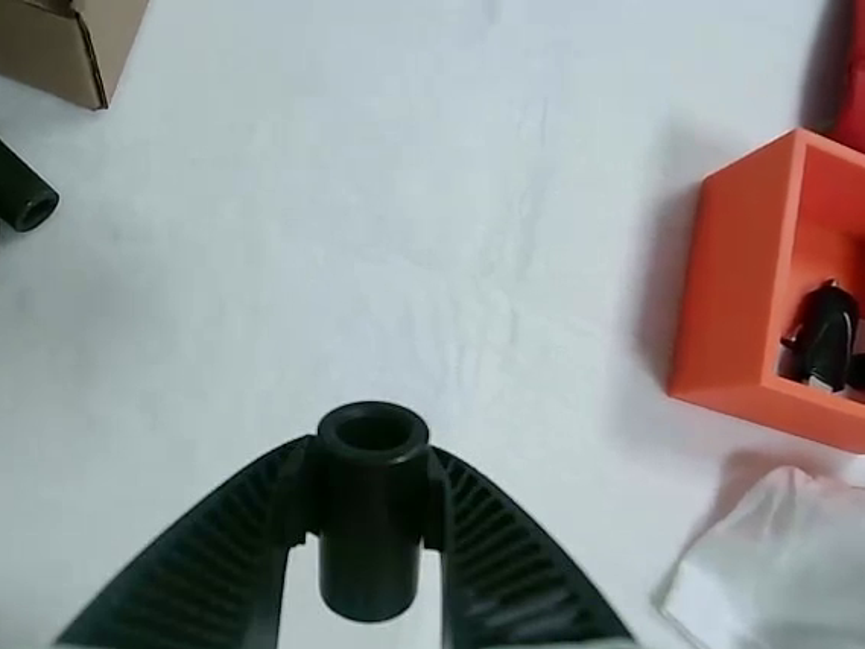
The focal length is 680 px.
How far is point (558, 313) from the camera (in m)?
0.272
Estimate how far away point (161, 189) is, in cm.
24.1
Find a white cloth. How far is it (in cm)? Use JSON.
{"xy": [765, 593], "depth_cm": 26.7}
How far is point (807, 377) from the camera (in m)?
0.278
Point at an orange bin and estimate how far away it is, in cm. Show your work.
Location: (782, 213)
Edge pixels: (765, 424), (814, 134)
Span in the image = √((814 − 765)² + (424 − 134)²) = 294 px
True span ≈ 11.1 cm
Distance from the camera = focal length × true span / span in the image = 680 × 11.1 / 294 = 25.7 cm
